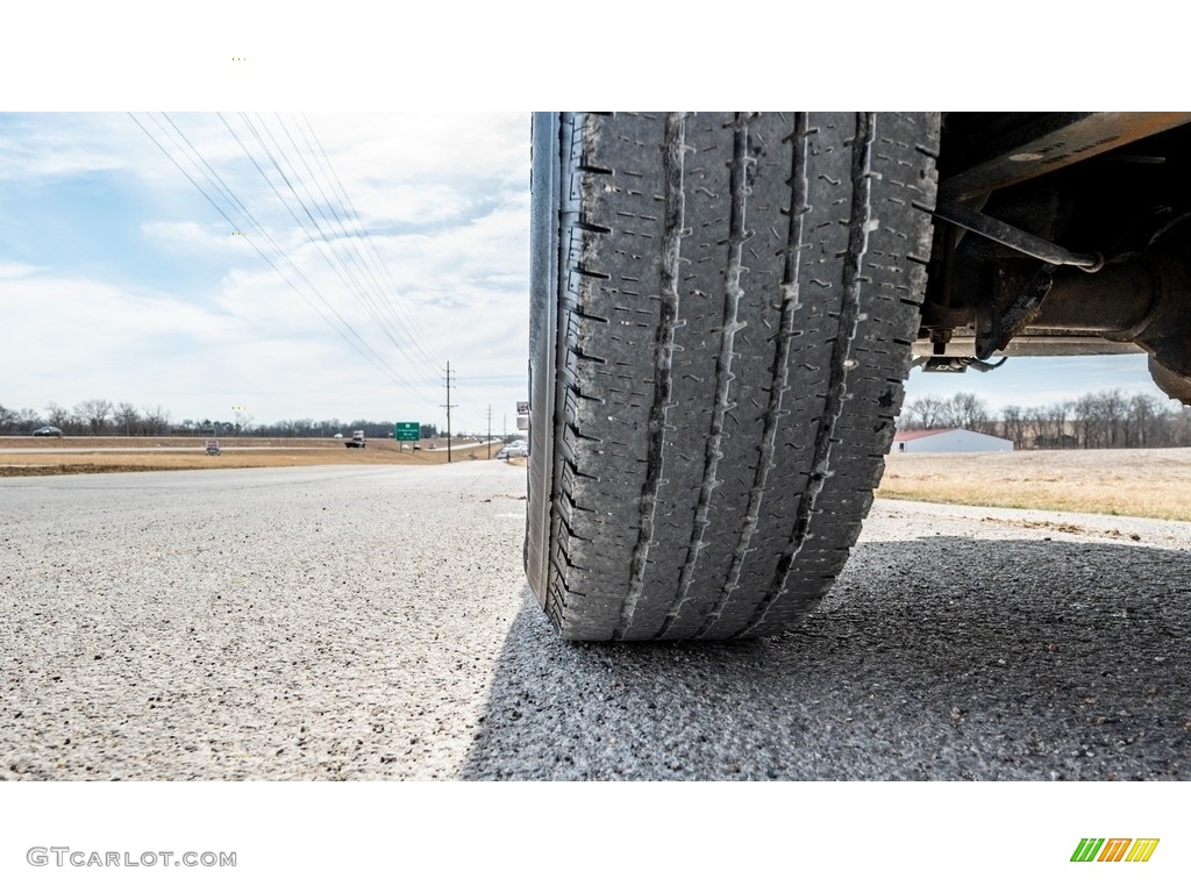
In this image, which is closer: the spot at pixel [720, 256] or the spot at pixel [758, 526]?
Of the spot at pixel [720, 256] and the spot at pixel [758, 526], the lower depth value goes to the spot at pixel [720, 256].

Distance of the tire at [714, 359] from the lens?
The camera is separated from the tire at [714, 359] by 538mm.

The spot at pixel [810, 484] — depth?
Seen from the camera, the spot at pixel [810, 484] lies at a depth of 596mm.

